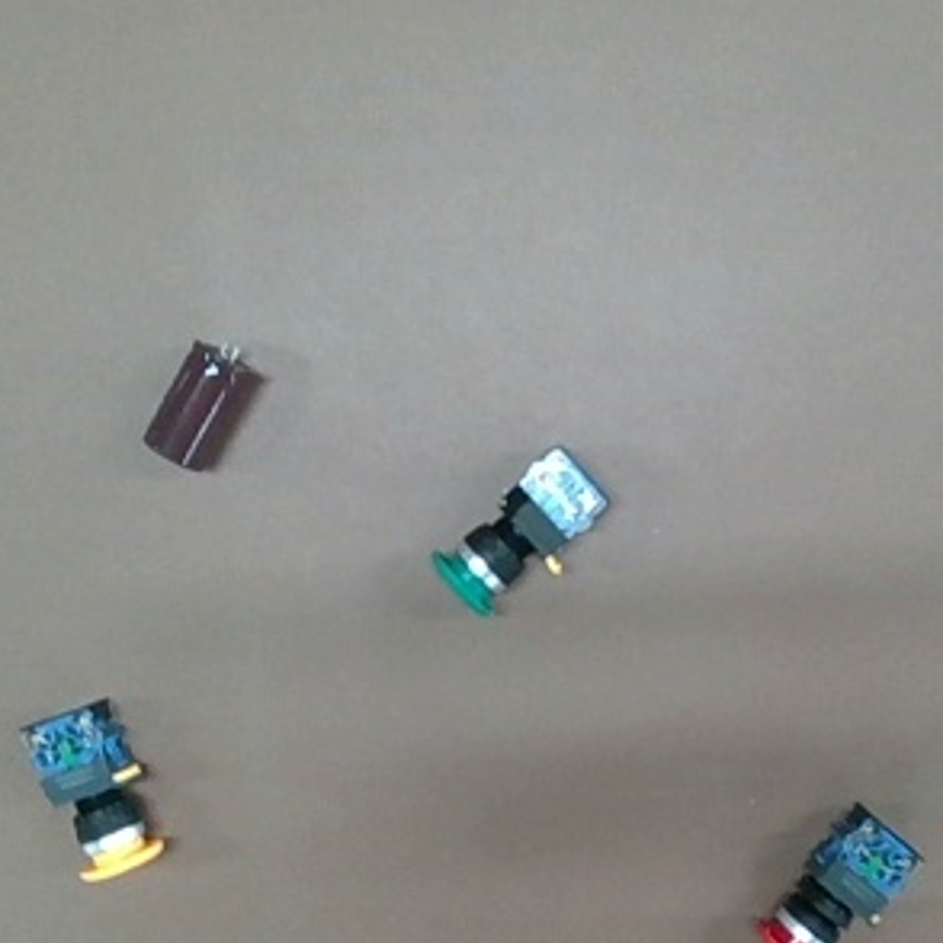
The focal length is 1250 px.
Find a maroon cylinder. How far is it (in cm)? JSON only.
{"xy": [213, 386], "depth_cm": 53.9}
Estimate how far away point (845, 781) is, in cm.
58.6
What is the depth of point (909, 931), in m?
0.597
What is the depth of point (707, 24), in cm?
53.5
